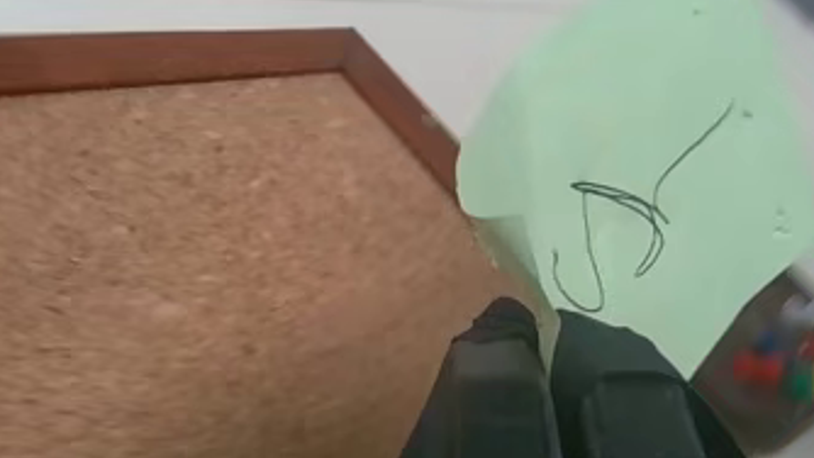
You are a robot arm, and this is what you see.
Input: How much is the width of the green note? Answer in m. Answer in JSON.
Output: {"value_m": 0.045}
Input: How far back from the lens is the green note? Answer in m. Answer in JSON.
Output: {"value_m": 0.124}
